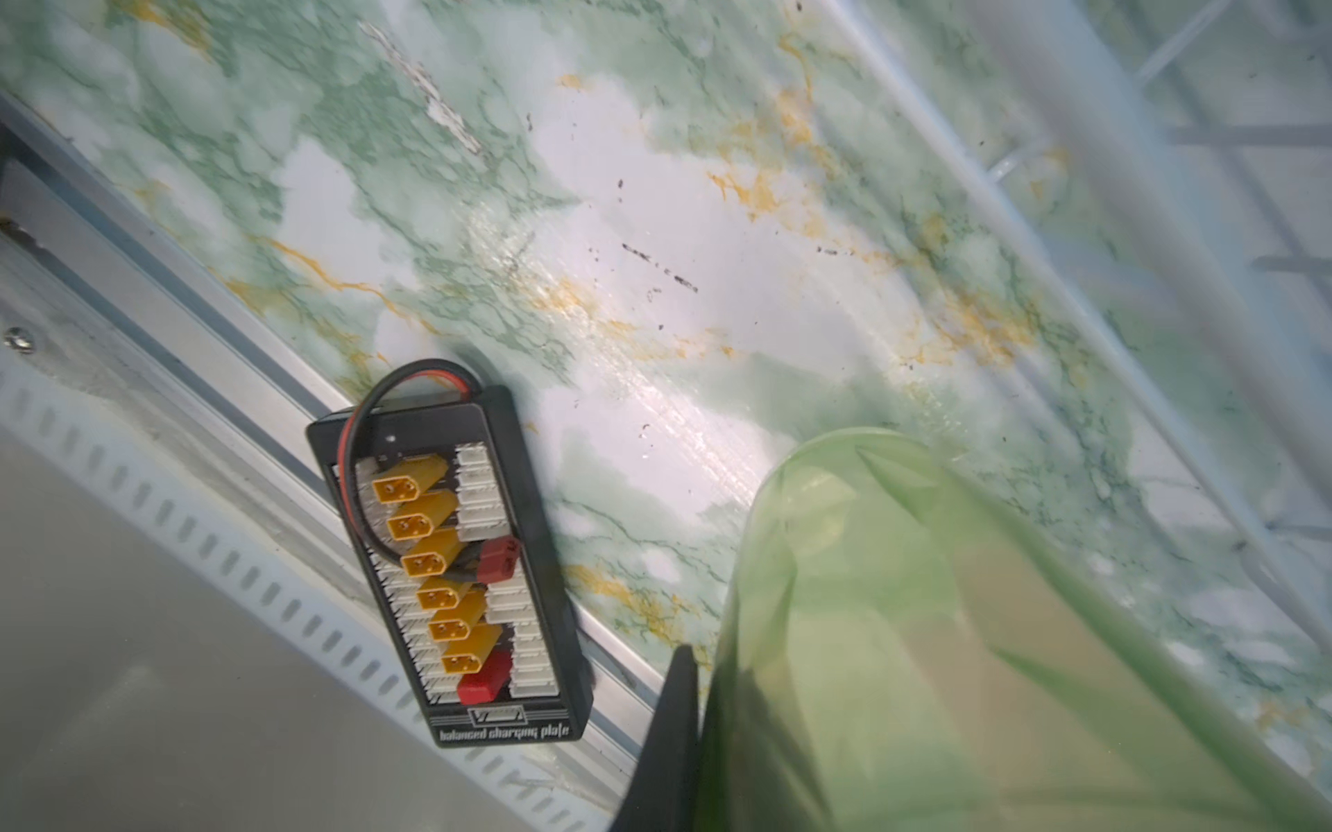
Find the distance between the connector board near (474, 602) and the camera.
17.6 centimetres
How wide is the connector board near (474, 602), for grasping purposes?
7.0 centimetres
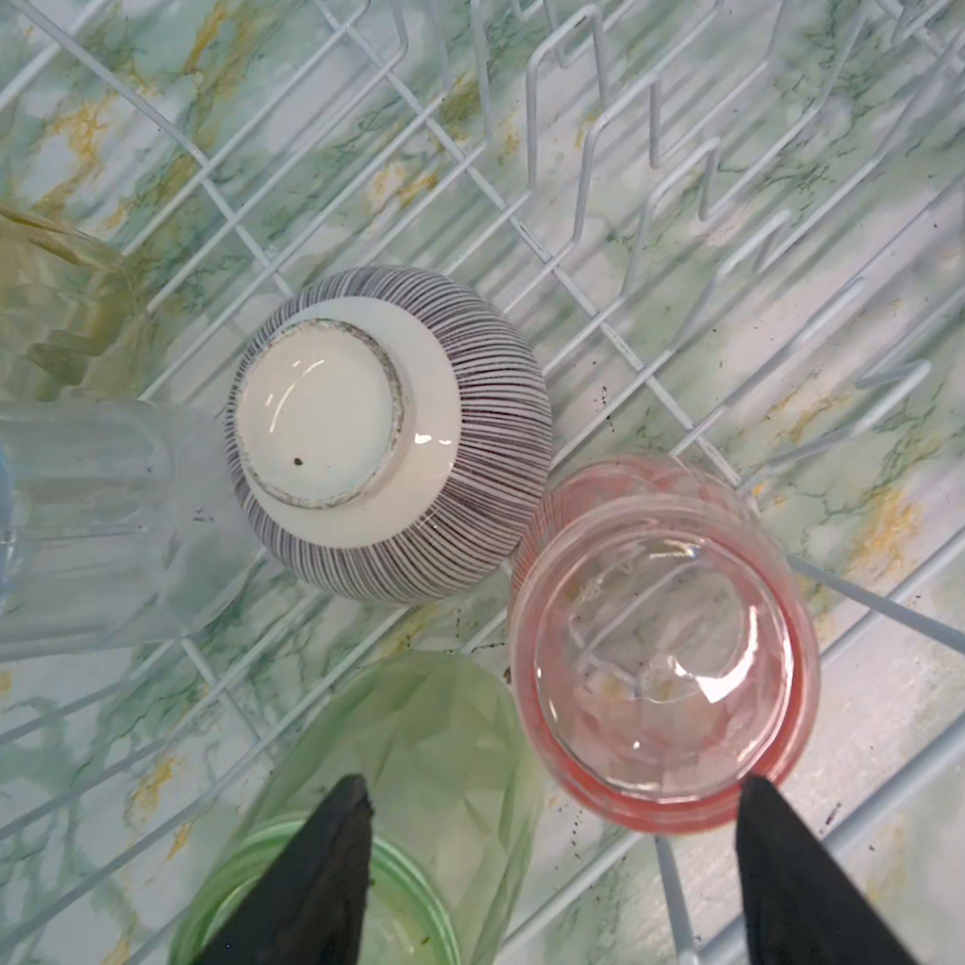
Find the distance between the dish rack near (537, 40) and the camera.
26.7 centimetres
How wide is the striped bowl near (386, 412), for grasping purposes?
9.9 centimetres
